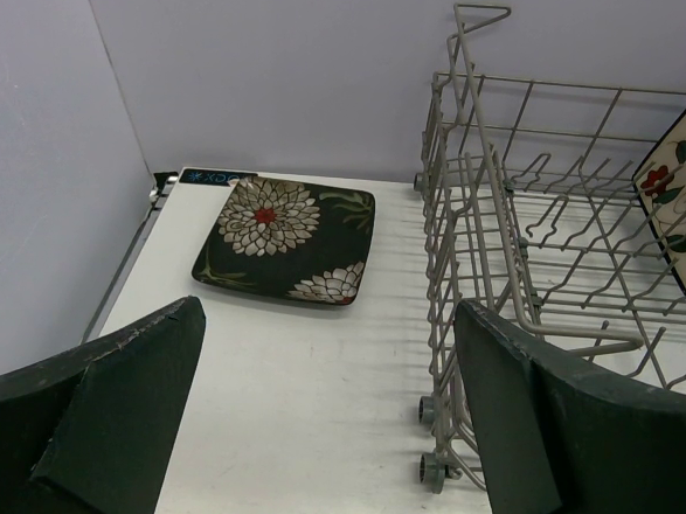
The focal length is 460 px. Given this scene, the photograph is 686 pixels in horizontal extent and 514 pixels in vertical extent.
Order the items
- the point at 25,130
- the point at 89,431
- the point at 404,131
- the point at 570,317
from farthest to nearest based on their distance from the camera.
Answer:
the point at 404,131
the point at 570,317
the point at 25,130
the point at 89,431

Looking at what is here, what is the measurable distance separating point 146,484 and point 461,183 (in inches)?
23.22

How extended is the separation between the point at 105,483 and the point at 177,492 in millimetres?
347

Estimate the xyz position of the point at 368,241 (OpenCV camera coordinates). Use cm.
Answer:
(3.2, -1.9, 56.7)

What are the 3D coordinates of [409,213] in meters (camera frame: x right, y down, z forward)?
(0.091, -0.060, 0.629)

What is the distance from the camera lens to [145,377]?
10.8 cm

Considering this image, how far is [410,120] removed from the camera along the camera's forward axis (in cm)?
60.6

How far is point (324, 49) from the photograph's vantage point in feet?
1.778

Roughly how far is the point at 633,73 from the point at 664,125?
0.097m

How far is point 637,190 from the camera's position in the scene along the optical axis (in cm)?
60.4

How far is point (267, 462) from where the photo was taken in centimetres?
40.6

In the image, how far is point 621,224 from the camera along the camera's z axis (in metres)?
0.618

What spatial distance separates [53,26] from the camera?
44.7 cm

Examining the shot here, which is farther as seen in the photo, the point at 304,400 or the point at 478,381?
the point at 304,400

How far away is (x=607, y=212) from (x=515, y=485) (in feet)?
2.108

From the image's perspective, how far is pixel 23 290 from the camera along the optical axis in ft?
1.403

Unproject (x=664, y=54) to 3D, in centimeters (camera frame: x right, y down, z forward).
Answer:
(37.2, -23.5, 52.5)

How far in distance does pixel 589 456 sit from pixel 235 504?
15.14 inches

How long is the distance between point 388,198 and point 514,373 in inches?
22.21

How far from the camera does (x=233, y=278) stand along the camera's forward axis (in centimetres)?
52.4

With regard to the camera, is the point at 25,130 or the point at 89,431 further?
the point at 25,130

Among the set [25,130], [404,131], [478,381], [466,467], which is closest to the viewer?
[478,381]

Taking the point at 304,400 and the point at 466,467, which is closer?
the point at 466,467
